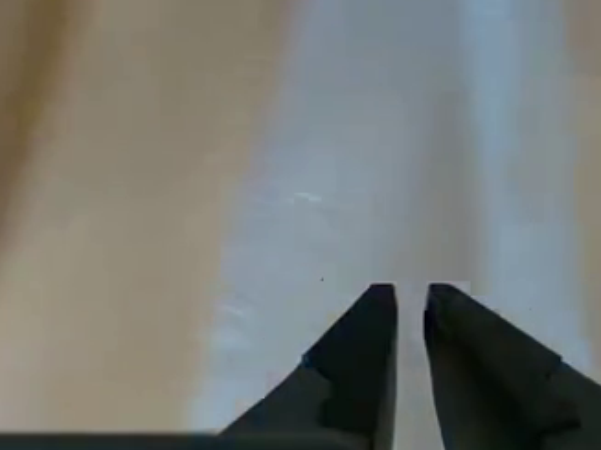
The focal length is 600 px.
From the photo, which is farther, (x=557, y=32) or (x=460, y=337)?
(x=557, y=32)

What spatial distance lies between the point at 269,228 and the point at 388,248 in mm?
55

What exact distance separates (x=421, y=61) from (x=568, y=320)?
0.471 ft

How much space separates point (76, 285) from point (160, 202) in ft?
0.163

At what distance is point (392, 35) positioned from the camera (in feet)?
0.971

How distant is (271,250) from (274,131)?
0.057 meters

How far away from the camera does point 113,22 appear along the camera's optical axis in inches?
11.61

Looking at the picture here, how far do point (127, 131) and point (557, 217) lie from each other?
207 millimetres

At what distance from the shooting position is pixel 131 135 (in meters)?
0.282

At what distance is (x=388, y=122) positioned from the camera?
285 mm

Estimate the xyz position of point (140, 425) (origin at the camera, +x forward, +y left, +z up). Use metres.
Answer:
(0.253, 0.065, -0.082)

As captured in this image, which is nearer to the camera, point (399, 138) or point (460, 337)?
point (460, 337)

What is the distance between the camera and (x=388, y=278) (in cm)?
26.7

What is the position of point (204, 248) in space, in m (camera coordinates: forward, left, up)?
(0.270, 0.042, -0.010)

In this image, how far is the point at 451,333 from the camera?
8.4cm

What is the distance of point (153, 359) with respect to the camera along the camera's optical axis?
0.259 m

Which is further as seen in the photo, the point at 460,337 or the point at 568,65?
the point at 568,65

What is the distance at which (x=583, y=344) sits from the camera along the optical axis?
0.855 ft

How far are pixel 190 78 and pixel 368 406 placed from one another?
250 mm

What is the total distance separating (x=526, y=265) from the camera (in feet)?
0.883

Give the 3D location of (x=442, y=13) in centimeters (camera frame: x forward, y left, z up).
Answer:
(29.9, -7.4, 11.0)
